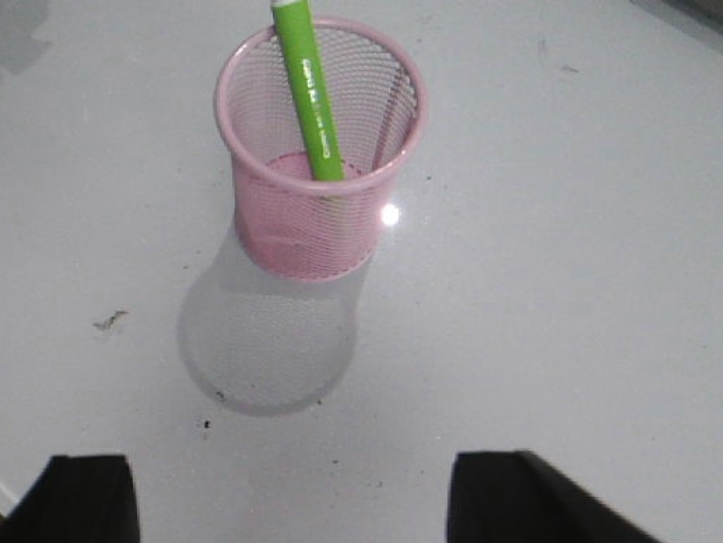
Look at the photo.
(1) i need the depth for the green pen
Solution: Looks like 307 mm.
